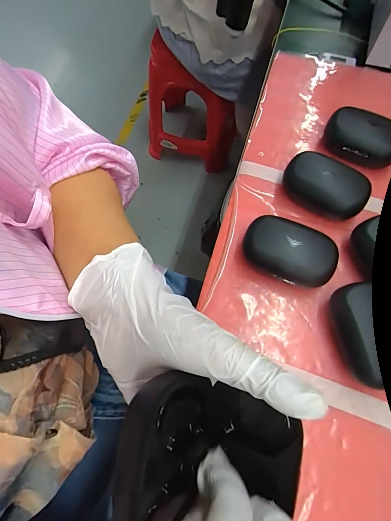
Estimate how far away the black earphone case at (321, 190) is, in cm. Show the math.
Endpoints: (286, 166), (365, 206)
True size ≈ 9.3 cm
Apparent size = √((365 - 286)² + (206 - 166)²) = 89 px
Focal length ≈ 300 px
Distance = focal length · true size / apparent size = 300 · 9.3 / 89 = 31.3 cm
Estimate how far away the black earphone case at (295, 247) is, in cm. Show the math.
Endpoints: (244, 233), (335, 268)
True size ≈ 9.4 cm
Apparent size = √((335 - 244)² + (268 - 233)²) = 97 px
Distance = focal length · true size / apparent size = 300 · 9.4 / 97 = 29.1 cm
